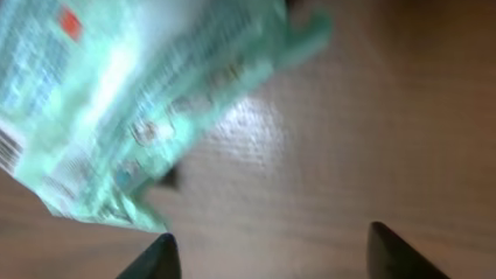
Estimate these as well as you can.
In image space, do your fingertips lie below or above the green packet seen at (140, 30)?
Below.
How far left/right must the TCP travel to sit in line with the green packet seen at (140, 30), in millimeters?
27 millimeters to the left.
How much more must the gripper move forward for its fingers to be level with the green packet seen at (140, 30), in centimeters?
Approximately 1.2 centimeters.
